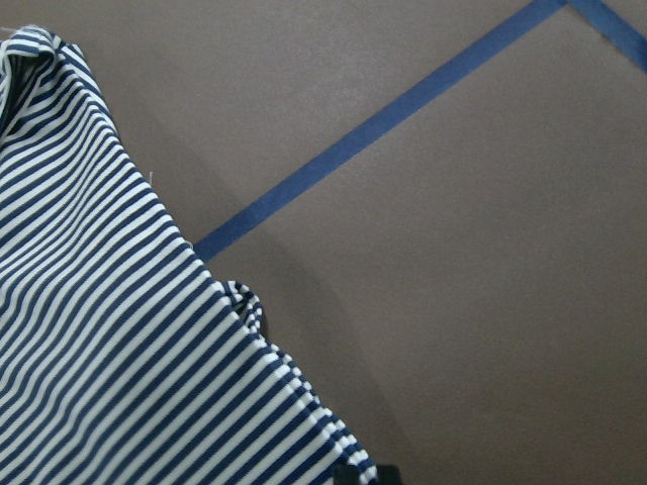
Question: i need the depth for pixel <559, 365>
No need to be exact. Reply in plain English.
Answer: Pixel <559, 365> has a depth from the camera of 158 mm.

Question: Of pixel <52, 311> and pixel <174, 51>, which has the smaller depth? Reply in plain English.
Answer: From the camera's viewpoint, the closer of pixel <52, 311> and pixel <174, 51> is pixel <52, 311>.

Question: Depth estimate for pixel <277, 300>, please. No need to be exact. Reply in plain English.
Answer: The camera sees pixel <277, 300> at a depth of 186 mm.

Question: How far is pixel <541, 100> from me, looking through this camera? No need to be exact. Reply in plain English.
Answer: Relative to the camera, pixel <541, 100> sits at a depth of 183 mm.

